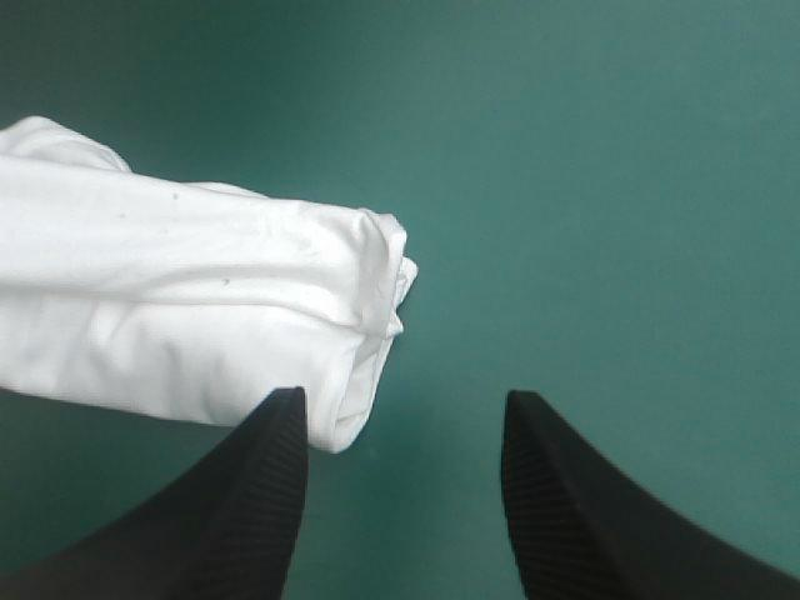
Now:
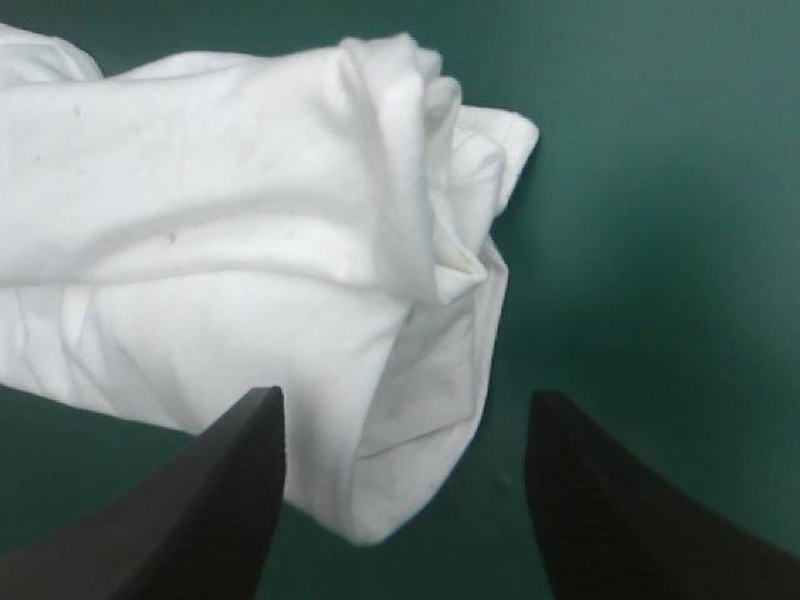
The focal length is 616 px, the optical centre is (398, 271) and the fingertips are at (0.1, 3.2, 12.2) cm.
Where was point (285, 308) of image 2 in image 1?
[298, 329]
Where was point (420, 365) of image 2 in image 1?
[350, 377]
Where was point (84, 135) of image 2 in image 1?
[178, 211]
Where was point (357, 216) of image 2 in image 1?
[346, 291]
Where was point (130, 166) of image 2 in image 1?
[220, 236]
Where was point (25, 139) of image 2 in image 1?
[113, 203]
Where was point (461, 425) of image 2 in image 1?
[360, 415]
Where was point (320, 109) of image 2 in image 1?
[347, 235]
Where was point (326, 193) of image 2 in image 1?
[336, 275]
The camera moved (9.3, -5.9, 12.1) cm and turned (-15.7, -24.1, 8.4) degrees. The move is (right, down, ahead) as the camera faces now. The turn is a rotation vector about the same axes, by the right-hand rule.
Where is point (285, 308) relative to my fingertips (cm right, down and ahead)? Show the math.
In image 1: (298, 329)
Lens distortion: small
With the camera's turn undone = (298, 329) rotated by (15.7, 24.1, -8.4) degrees = (560, 151)
Parallax in x = 560 - 285 = 275 px
Pixels from centre = 560 - 398 = 162 px
Depth = (focal length × move right - pixels from centre × move ahead) / parallax = (616 × 9.3 - 162 × 12.1) / 275 = (5728.8 - 1960.2) / 275 = 3768.6 / 275 = 13.7 cm
Right of the camera = (x - centre x) × depth / focal length = (285 - 398) × 13.7 / 616 = -2.5 cm
Down from the camera = (y - centre y) × depth / focal length = (308 - 271) × 13.7 / 616 = 0.8 cm
Offset = (right, down, depth) - fingertips = (-2.5, 0.8, 13.7) - (0.1, 3.2, 12.2) = (-2.6, -2.4, 1.5) cm
Between the fingers? no
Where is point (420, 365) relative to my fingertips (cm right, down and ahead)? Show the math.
In image 1: (350, 377)
Lens distortion: small
With the camera's turn undone = (350, 377) rotated by (15.7, 24.1, -8.4) degrees = (622, 192)
Parallax in x = 622 - 420 = 202 px
Pixels from centre = 622 - 398 = 224 px
Depth = (focal length × move right - pixels from centre × move ahead) / parallax = (616 × 9.3 - 224 × 12.1) / 202 = (5728.8 - 2710.4) / 202 = 3018.4 / 202 = 14.9 cm
Right of the camera = (x - centre x) × depth / focal length = (420 - 398) × 14.9 / 616 = 0.5 cm
Down from the camera = (y - centre y) × depth / focal length = (365 - 271) × 14.9 / 616 = 2.3 cm
Offset = (right, down, depth) - fingertips = (0.5, 2.3, 14.9) - (0.1, 3.2, 12.2) = (0.4, -0.9, 2.7) cm
Between the fingers? no
